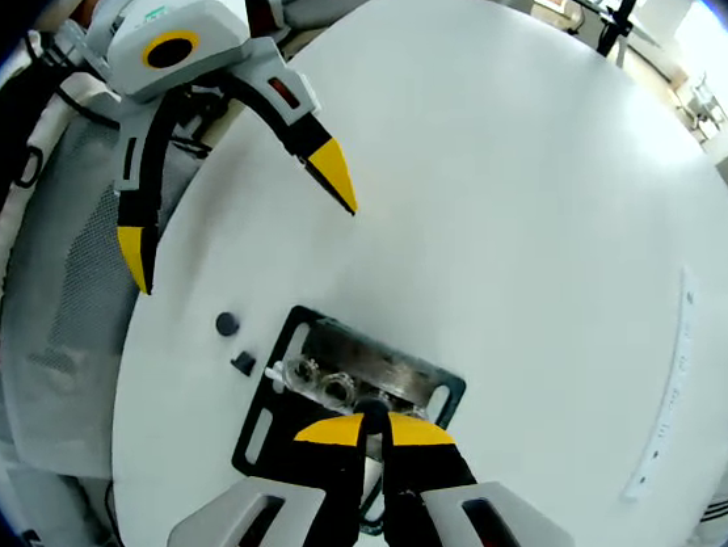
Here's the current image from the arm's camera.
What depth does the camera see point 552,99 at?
9.3 inches

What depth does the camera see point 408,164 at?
8.8 inches

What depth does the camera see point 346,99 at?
9.8 inches

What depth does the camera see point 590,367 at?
6.8 inches

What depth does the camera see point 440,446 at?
2.9 inches

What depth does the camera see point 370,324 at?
7.8 inches

